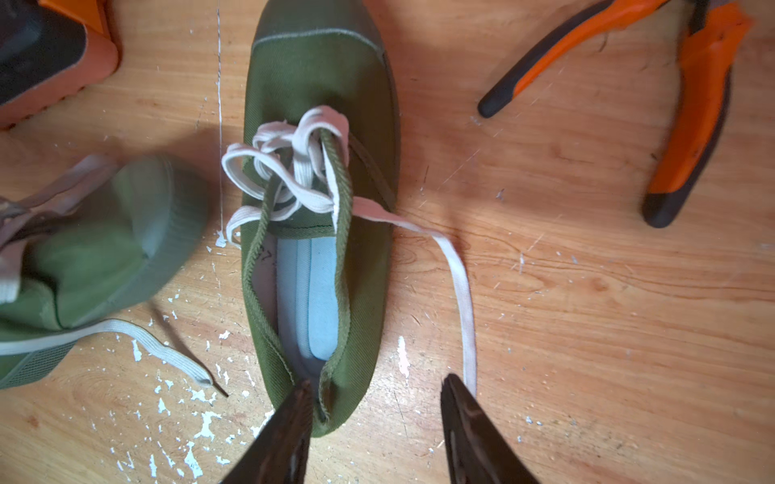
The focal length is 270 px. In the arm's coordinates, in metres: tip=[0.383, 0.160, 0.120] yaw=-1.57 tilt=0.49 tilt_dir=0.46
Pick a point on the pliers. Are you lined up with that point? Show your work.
Pliers: at (671, 178)
Spot straight below the gripper: (414, 306)
Offset right in the image ≈ 0.142 m
Offset up in the image ≈ 0.080 m
Image right, in the arm's axes = (cos(yaw), sin(yaw)) = (cos(-1.57), sin(-1.57)) = (0.001, -1.000)
Image up, in the arm's axes = (-sin(yaw), cos(yaw)) = (1.000, 0.001)
Move = offset right × image right + offset up × image up = 0.142 × (0.001, -1.000) + 0.080 × (1.000, 0.001) = (0.080, -0.142) m
New position = tip + move = (0.383, 0.160) + (0.080, -0.142) = (0.463, 0.018) m
Length of the move = √(0.080² + (-0.142)²) = 0.163 m
Lined up (within 0.02 m)? 0.163 ≥ 0.02, so no
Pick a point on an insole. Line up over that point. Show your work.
Insole: at (308, 308)
Spot straight below the gripper: (414, 306)
Offset right in the image ≈ -0.070 m
Offset up in the image ≈ 0.002 m
Image right, in the arm's axes = (cos(yaw), sin(yaw)) = (cos(-1.57), sin(-1.57)) = (0.001, -1.000)
Image up, in the arm's axes = (-sin(yaw), cos(yaw)) = (1.000, 0.001)
Move = offset right × image right + offset up × image up = -0.070 × (0.001, -1.000) + 0.002 × (1.000, 0.001) = (0.002, 0.070) m
New position = tip + move = (0.383, 0.160) + (0.002, 0.070) = (0.385, 0.230) m
Length of the move = √(0.002² + 0.070²) = 0.070 m
Lined up before moving (within 0.02 m)? 0.070 ≥ 0.02, so no
